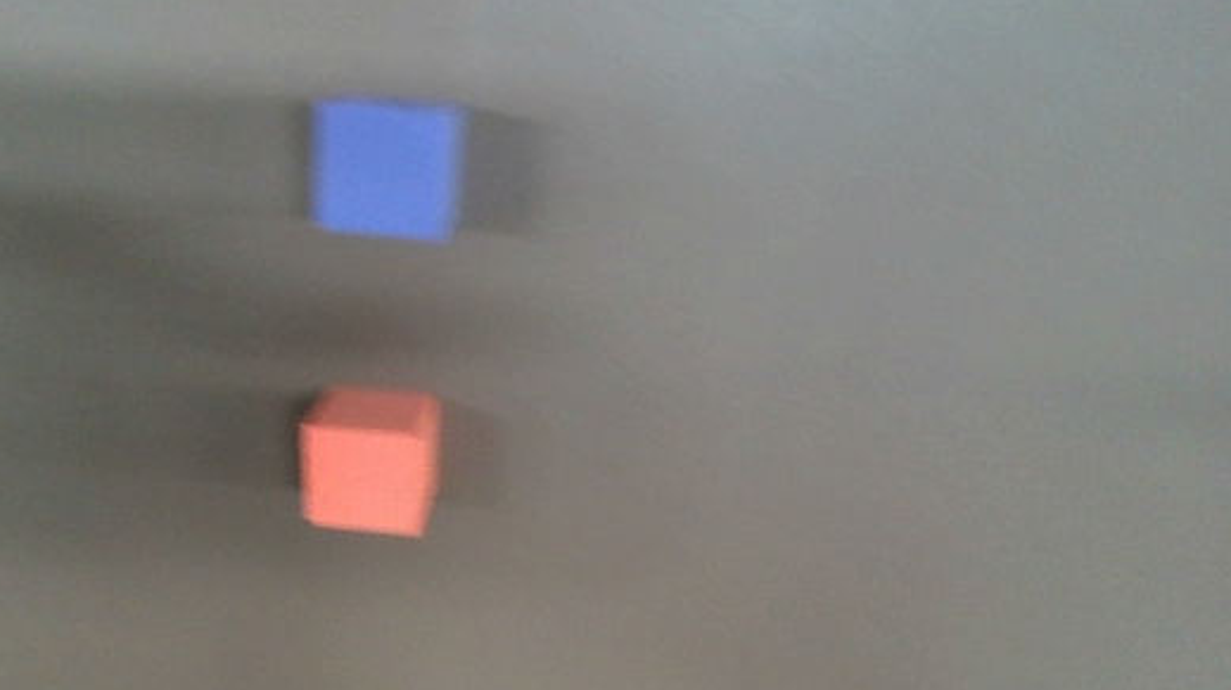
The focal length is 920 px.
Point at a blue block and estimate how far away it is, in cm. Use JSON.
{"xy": [385, 155], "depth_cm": 43.0}
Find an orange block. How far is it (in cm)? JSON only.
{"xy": [368, 439], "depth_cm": 49.0}
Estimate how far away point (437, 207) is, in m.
0.437
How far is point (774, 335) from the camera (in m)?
0.506
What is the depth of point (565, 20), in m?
0.455
